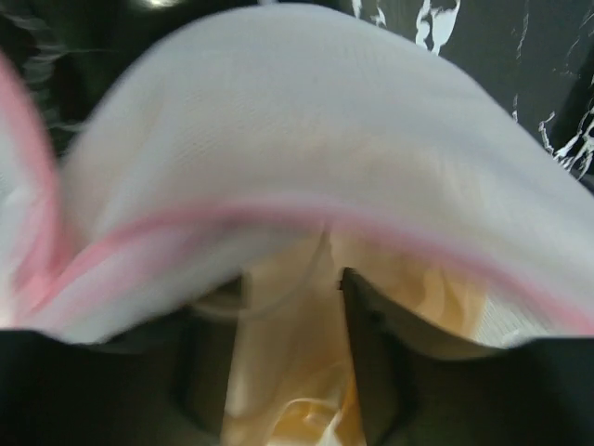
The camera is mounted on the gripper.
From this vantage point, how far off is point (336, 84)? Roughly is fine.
5 in.

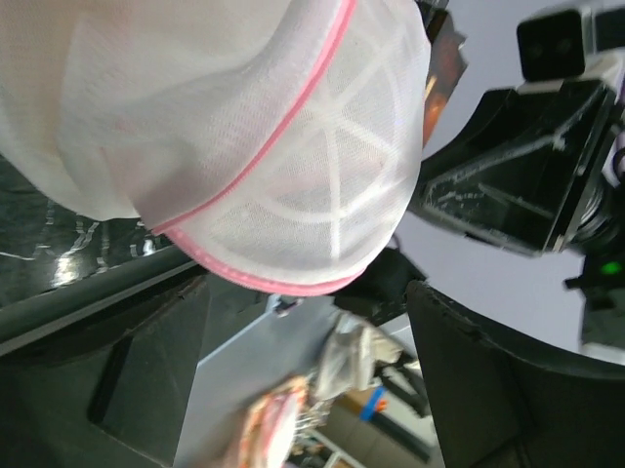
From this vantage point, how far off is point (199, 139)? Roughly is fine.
4 in.

